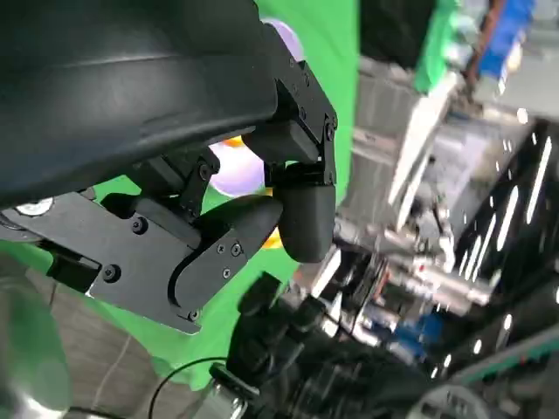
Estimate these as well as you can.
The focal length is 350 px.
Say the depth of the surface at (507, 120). 446.8 cm
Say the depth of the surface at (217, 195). 42.2 cm
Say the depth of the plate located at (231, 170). 41.2 cm
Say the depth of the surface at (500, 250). 404.2 cm
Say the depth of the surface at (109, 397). 164.5 cm
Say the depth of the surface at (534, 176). 403.6 cm
